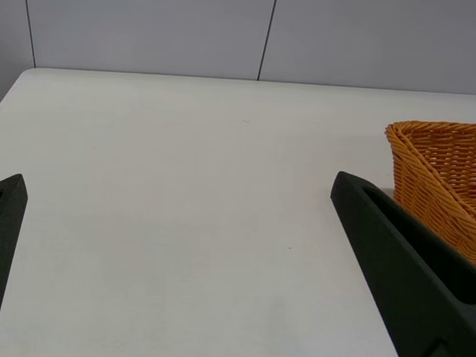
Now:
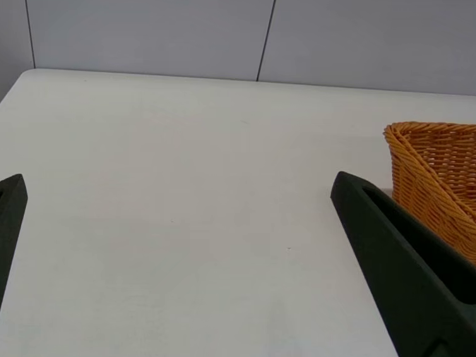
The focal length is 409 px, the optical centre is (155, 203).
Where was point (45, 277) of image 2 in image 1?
[46, 277]
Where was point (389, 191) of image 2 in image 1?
[390, 191]
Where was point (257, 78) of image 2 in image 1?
[258, 77]
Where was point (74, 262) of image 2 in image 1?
[74, 262]
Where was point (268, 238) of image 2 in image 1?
[269, 238]
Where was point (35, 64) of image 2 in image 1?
[35, 63]
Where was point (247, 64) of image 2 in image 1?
[248, 63]
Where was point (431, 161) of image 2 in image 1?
[433, 160]
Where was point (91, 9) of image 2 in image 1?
[92, 8]
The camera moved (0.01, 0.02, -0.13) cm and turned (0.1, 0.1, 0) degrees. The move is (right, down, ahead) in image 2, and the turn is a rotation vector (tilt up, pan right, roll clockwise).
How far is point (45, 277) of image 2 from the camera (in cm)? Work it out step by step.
Same point in image 1: (46, 277)
Lens distortion: small
With the camera's turn undone = (46, 277) rotated by (-0.1, -0.1, 0) degrees = (45, 278)
Parallax in y = 278 - 277 = 1 px, too small to triangulate
Estimated depth ≈ 35.9 cm
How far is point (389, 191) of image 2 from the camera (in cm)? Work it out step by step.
Same point in image 1: (390, 191)
Lens distortion: small
With the camera's turn undone = (390, 191) rotated by (-0.1, -0.1, 0) degrees = (389, 192)
Parallax in y = 192 - 191 = 1 px, too small to triangulate
Estimated depth ≈ 49.9 cm
